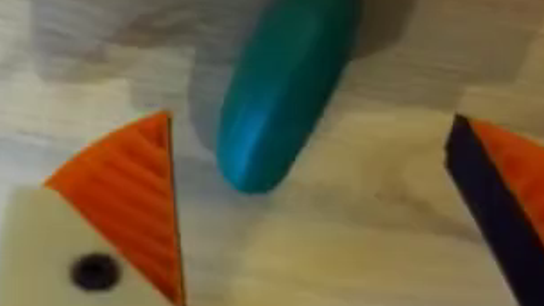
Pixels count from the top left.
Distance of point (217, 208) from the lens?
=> 0.279 m
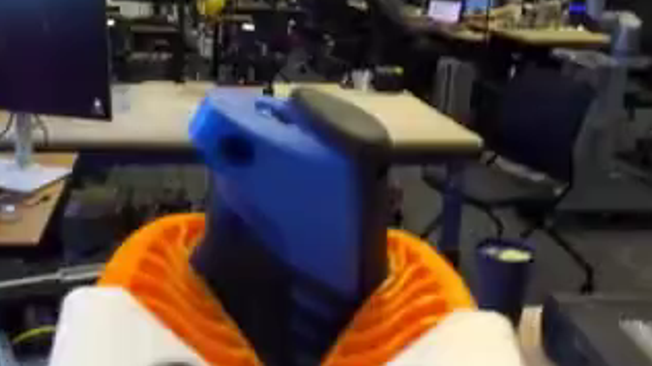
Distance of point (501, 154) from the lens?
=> 2.788 m
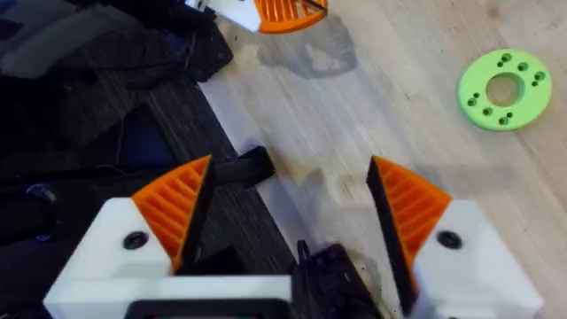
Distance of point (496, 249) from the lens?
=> 0.112 m
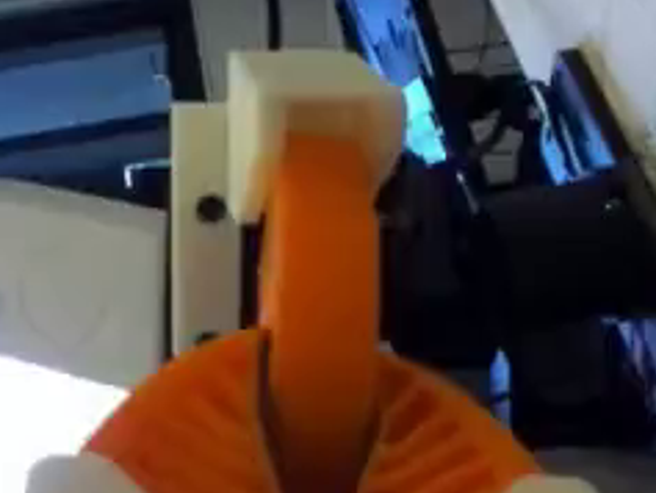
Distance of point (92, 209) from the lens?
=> 0.315 m
